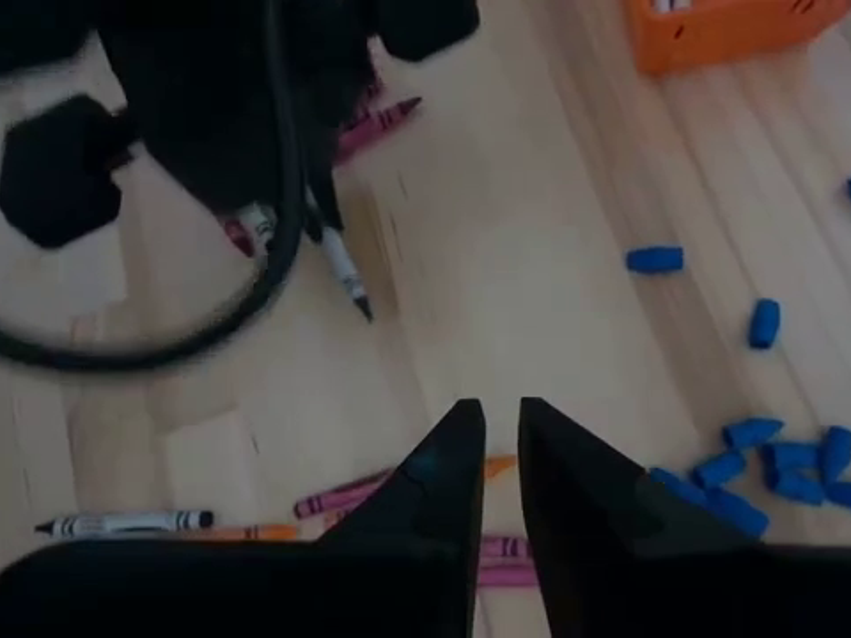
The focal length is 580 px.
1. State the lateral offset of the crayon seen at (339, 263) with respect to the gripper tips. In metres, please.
Something like 0.060 m to the left.
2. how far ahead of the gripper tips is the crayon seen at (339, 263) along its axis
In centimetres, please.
17.5 cm forward.
